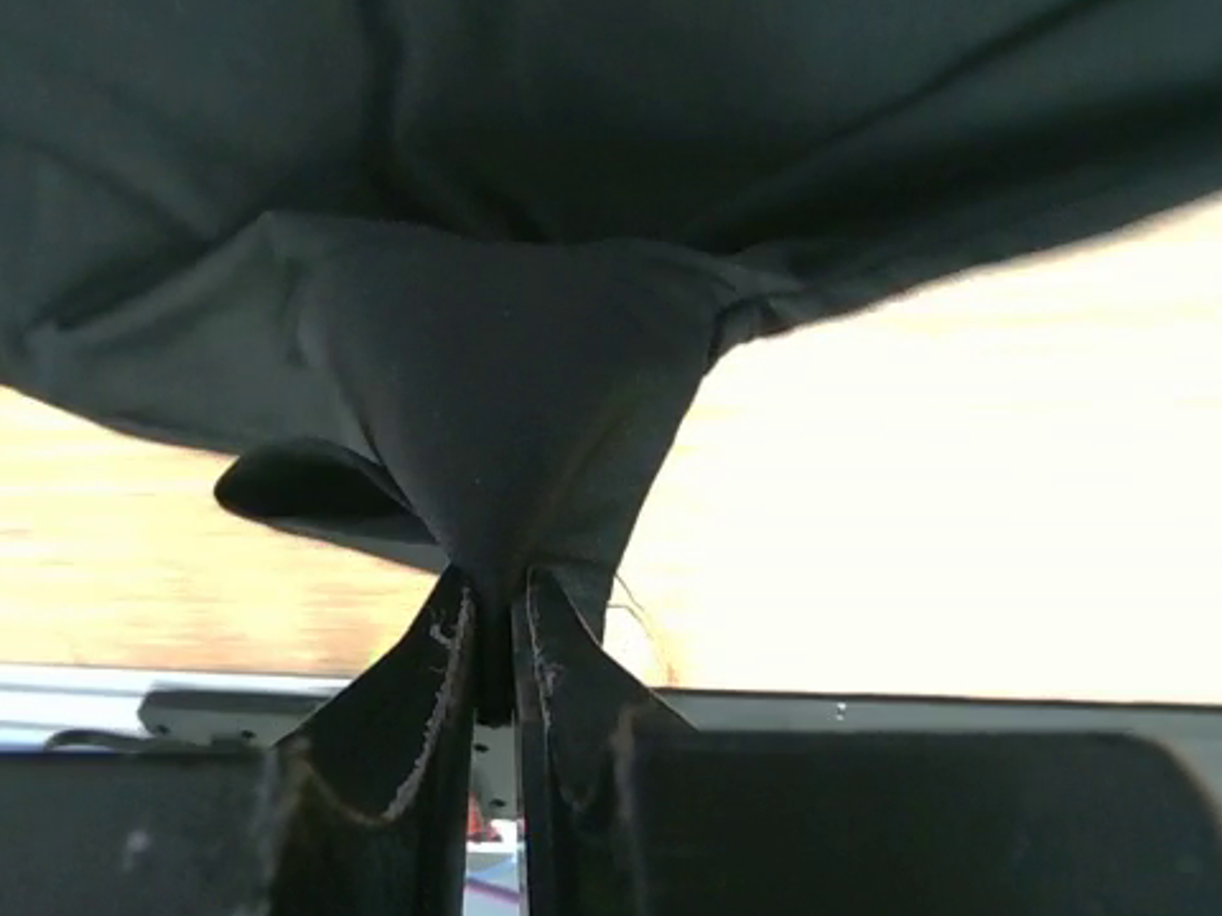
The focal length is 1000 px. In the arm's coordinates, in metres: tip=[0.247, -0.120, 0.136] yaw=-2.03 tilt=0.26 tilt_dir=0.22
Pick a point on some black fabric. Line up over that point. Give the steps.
Black fabric: at (378, 166)
Going straight down, the gripper lands at: (586, 214)
Gap right in the picture ≈ -0.051 m
Gap up in the picture ≈ 0.009 m
Picture right, in the arm's axes = (cos(yaw), sin(yaw)) = (cos(-2.03), sin(-2.03)) = (-0.443, -0.896)
Picture up, in the arm's axes = (-sin(yaw), cos(yaw)) = (0.896, -0.443)
Move = gap right * picture right + gap up * picture up = -0.051 * (-0.443, -0.896) + 0.009 * (0.896, -0.443) = (0.031, 0.042) m
New position = tip + move = (0.247, -0.120) + (0.031, 0.042) = (0.278, -0.078) m
Length of the move = sqrt(0.031^2 + 0.042^2) = 0.052 m
Already lined up (within 0.02 m)? 0.052 >= 0.02, so no
